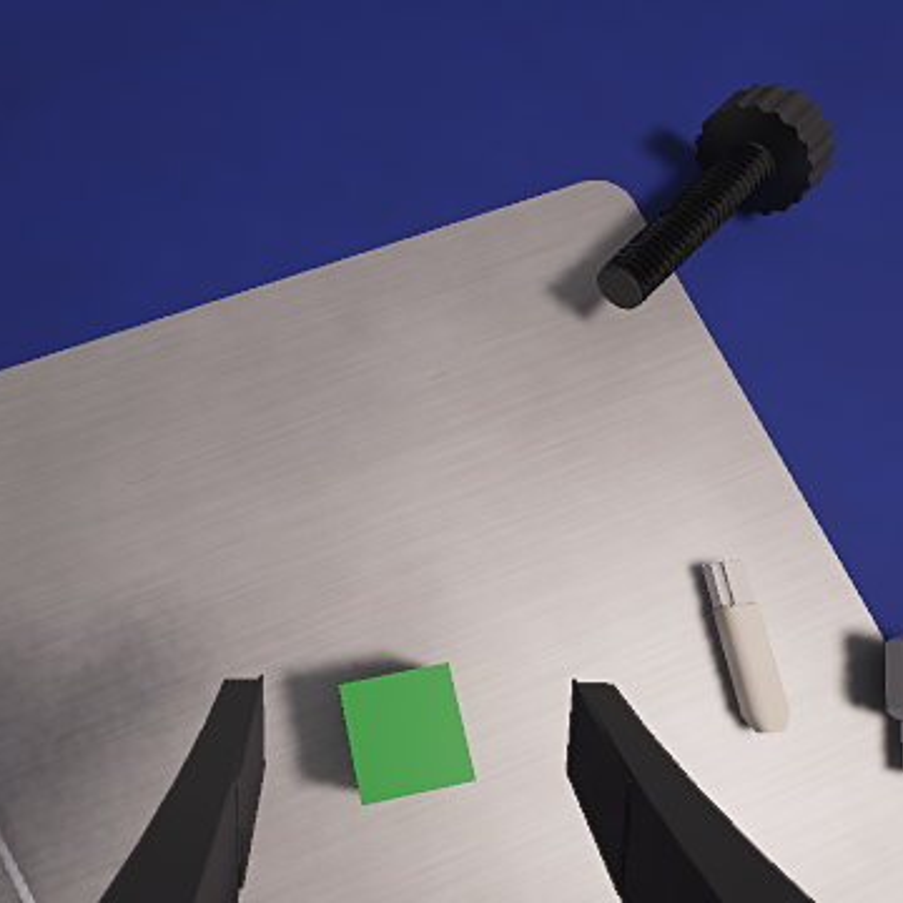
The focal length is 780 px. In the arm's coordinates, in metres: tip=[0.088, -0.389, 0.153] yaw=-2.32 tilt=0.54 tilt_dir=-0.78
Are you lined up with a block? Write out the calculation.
Block: at (405, 733)
Spot straight below the gripper: (379, 714)
Error right in the picture: about 0.008 m
Error up in the picture: about -0.005 m
Picture right, in the arm's axes = (cos(yaw), sin(yaw)) = (cos(-2.32), sin(-2.32)) = (-0.681, -0.732)
Picture up, in the arm's axes = (-sin(yaw), cos(yaw)) = (0.732, -0.681)
Move = error right * picture right + error up * picture up = 0.008 * (-0.681, -0.732) + (-0.005) * (0.732, -0.681) = (-0.009, -0.002) m
Target = tip + move = (0.088, -0.389) + (-0.009, -0.002) = (0.079, -0.391) m
Length of the move = sqrt((-0.009)^2 + (-0.002)^2) = 0.009 m
Lined up (within 0.02 m)? 0.009 < 0.02, so yes
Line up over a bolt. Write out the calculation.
Bolt: at (756, 156)
Spot straight below the gripper: (379, 714)
Error right in the picture: about 0.142 m
Error up in the picture: about 0.199 m
Picture right, in the arm's axes = (cos(yaw), sin(yaw)) = (cos(-2.32), sin(-2.32)) = (-0.681, -0.732)
Picture up, in the arm's axes = (-sin(yaw), cos(yaw)) = (0.732, -0.681)
Move = error right * picture right + error up * picture up = 0.142 * (-0.681, -0.732) + 0.199 * (0.732, -0.681) = (0.049, -0.239) m
Target = tip + move = (0.088, -0.389) + (0.049, -0.239) = (0.137, -0.628) m
Length of the move = sqrt(0.049^2 + (-0.239)^2) = 0.244 m
Lined up before the move (within 0.02 m)? 0.244 >= 0.02, so no
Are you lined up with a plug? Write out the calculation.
Plug: at (746, 648)
Spot straight below the gripper: (379, 714)
Error right in the picture: about 0.122 m
Error up in the picture: about 0.022 m
Picture right, in the arm's axes = (cos(yaw), sin(yaw)) = (cos(-2.32), sin(-2.32)) = (-0.681, -0.732)
Picture up, in the arm's axes = (-sin(yaw), cos(yaw)) = (0.732, -0.681)
Move = error right * picture right + error up * picture up = 0.122 * (-0.681, -0.732) + 0.022 * (0.732, -0.681) = (-0.067, -0.104) m
Target = tip + move = (0.088, -0.389) + (-0.067, -0.104) = (0.021, -0.493) m
Length of the move = sqrt((-0.067)^2 + (-0.104)^2) = 0.124 m
Lined up (within 0.02 m)? 0.124 >= 0.02, so no
